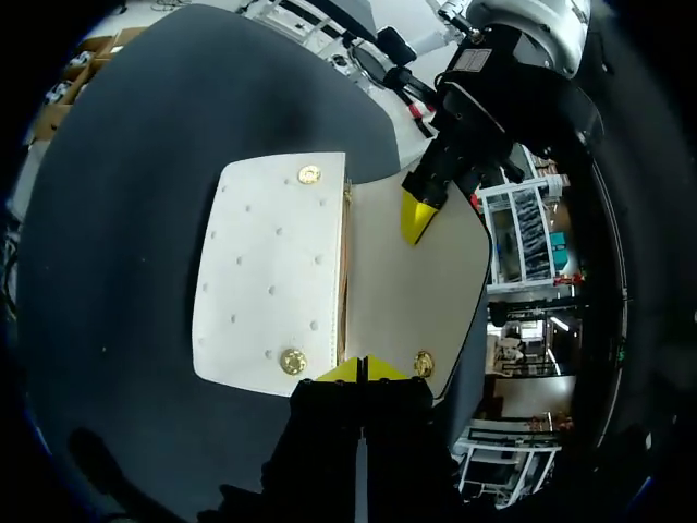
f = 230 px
Need depth of the spot at (338, 338) from the camera. [cm] Just the number.
16.1
how far behind the spot at (196, 111), depth-wise, is the spot at (402, 135)? [cm] Just the number.
226.8
The spot at (318, 138) and the spot at (294, 321): which one is nearer to the camera?
spot at (294, 321)
